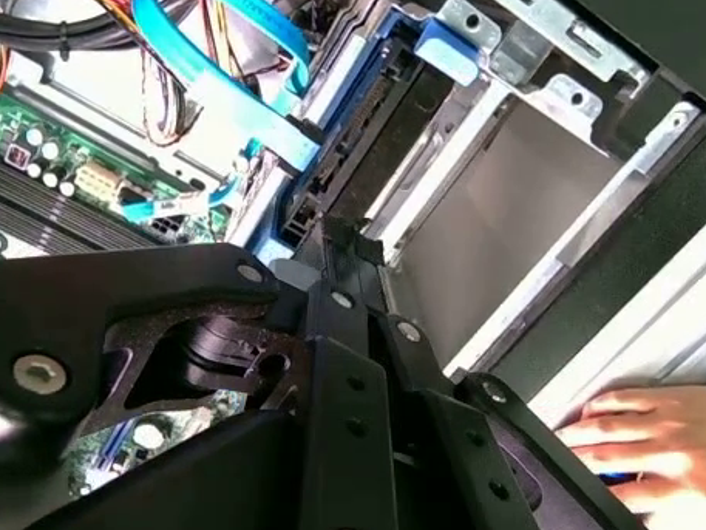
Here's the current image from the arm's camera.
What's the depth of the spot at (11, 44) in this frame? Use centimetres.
23.3
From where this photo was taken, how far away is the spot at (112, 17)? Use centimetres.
23.2
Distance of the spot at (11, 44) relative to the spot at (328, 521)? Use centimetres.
24.2
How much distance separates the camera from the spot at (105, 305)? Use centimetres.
8.3
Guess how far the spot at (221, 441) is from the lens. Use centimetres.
7.8
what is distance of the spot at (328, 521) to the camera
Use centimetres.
6.5
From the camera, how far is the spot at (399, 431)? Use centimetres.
10.6
